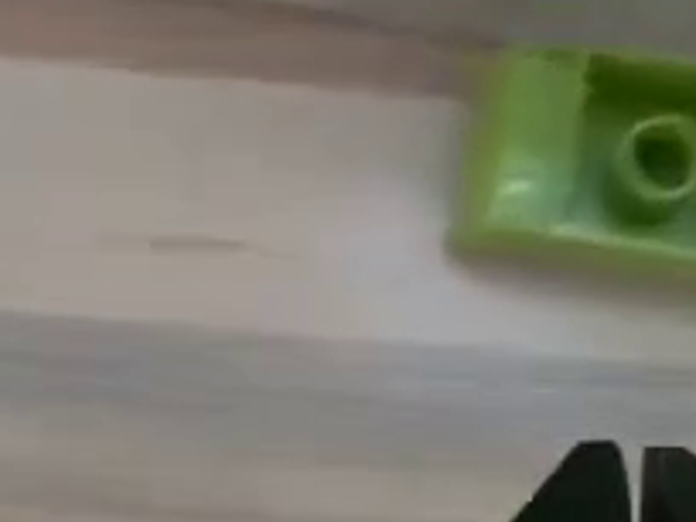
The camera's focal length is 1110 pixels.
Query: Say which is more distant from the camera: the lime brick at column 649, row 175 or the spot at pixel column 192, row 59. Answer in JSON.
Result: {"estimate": "spot at pixel column 192, row 59"}
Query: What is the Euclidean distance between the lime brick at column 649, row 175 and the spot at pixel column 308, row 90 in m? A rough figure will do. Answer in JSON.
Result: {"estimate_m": 0.06}
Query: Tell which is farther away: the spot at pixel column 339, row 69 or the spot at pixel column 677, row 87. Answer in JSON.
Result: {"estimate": "spot at pixel column 339, row 69"}
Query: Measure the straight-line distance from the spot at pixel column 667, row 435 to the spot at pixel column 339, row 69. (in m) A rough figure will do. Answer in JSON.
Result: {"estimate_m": 0.09}
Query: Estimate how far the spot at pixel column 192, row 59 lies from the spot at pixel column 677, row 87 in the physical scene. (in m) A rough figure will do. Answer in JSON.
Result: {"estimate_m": 0.08}
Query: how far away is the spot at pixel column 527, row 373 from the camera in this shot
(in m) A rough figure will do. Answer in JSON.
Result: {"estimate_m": 0.19}
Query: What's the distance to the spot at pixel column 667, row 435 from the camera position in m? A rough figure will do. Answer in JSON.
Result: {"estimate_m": 0.18}
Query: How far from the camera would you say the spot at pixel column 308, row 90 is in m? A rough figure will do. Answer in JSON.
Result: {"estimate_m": 0.20}
